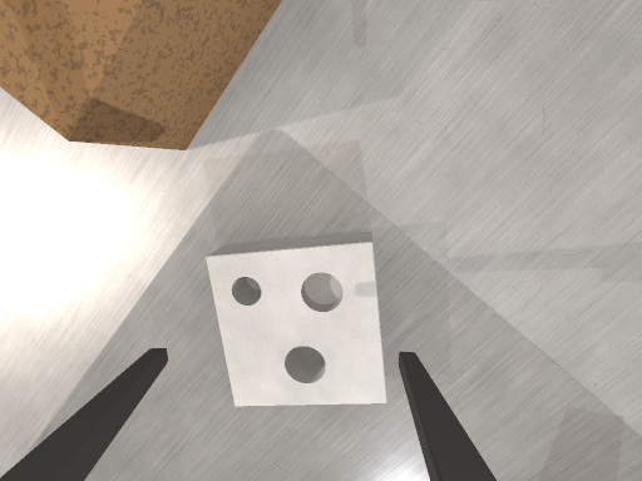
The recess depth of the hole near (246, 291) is 2.3 centimetres.
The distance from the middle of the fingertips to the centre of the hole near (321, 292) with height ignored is 1.3 centimetres.
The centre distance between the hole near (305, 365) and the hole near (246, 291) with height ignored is 5.1 centimetres.
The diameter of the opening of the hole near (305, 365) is 2.2 centimetres.
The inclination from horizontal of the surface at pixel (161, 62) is 90 deg.
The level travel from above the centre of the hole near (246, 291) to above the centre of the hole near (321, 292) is 4.0 centimetres.
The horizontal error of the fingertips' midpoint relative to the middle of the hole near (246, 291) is 3.1 centimetres.
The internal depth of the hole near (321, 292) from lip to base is 1.0 centimetres.
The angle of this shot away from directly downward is 14 deg.
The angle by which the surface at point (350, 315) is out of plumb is 90 deg.
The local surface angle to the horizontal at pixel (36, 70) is 0 deg.
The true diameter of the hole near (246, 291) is 1.6 centimetres.
